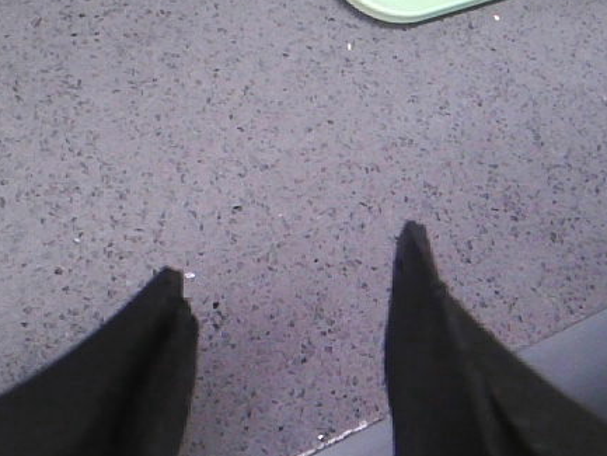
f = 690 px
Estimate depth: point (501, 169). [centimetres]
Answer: 31.6 cm
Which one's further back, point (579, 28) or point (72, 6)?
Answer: point (579, 28)
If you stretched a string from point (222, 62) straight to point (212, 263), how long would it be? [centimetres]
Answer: 9.6 cm
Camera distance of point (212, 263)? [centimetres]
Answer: 27.5 cm
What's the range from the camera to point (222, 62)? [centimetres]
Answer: 30.9 cm
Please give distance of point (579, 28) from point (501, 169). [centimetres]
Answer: 10.5 cm
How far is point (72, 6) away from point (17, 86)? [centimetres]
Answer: 4.7 cm
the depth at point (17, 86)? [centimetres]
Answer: 28.5 cm
